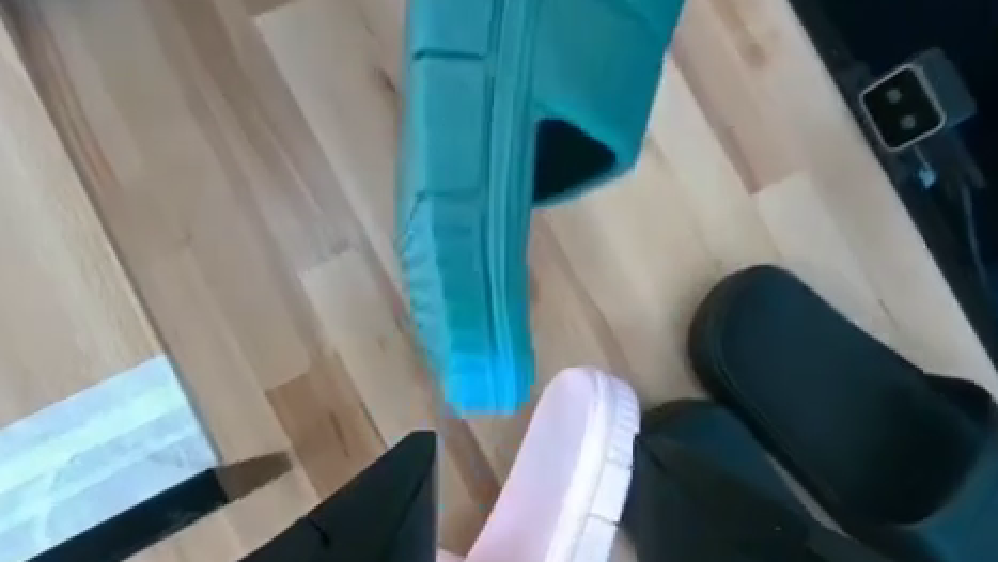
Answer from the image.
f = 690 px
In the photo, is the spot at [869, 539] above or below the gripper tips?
In the photo, the spot at [869, 539] is below the gripper tips.
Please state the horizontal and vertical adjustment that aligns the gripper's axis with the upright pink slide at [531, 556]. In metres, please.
The in-plane displacement from the gripper axis to the upright pink slide at [531, 556] amounts to 0.009m right and 0.128m down.
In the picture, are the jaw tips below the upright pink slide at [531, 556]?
No.
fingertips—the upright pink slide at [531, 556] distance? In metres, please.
Right now, the upright pink slide at [531, 556] is 0.196m from the gripper tips.
